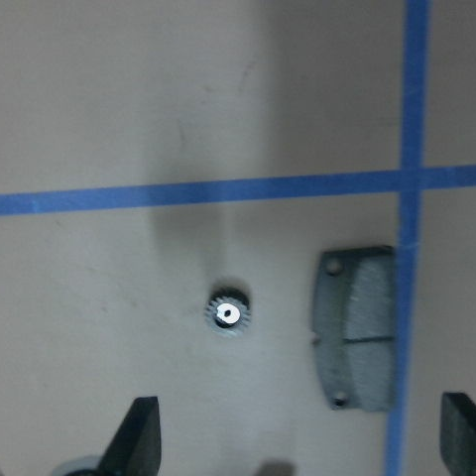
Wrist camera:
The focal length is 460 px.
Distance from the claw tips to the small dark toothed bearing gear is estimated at 8.7 cm.
